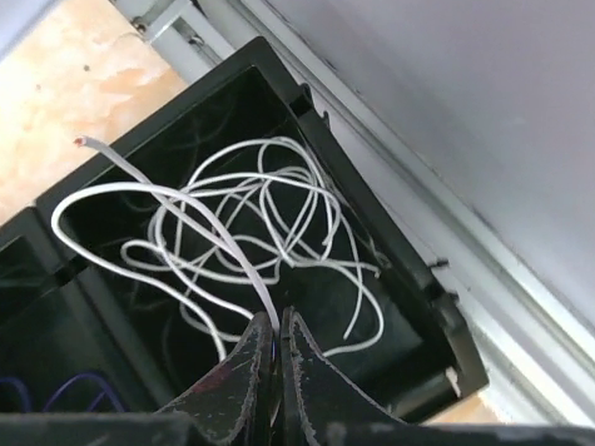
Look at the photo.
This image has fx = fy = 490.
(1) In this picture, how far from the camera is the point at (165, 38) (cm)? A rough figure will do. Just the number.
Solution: 31
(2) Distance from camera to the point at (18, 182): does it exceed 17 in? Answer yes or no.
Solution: No.
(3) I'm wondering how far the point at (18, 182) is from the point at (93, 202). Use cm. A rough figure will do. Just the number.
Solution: 11
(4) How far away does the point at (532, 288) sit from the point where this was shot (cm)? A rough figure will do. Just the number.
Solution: 29
